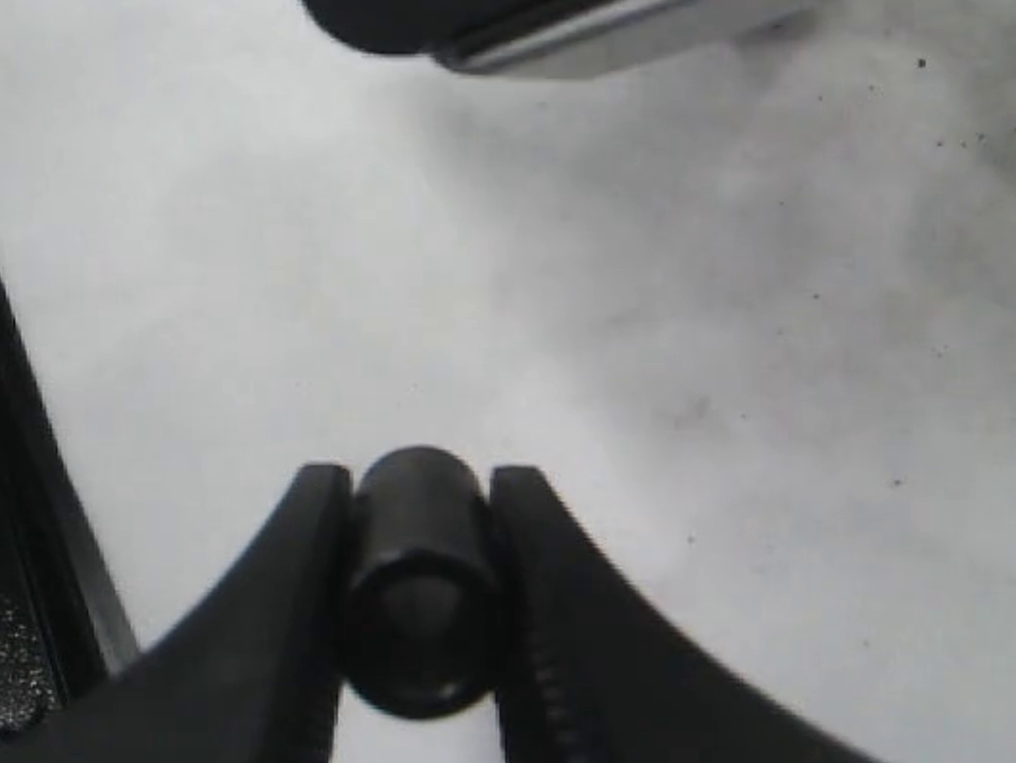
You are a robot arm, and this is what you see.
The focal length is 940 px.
Give your best guess for how wide the black sleeve is. Answer: 1.6 cm
The black sleeve — depth? Answer: 9.3 cm
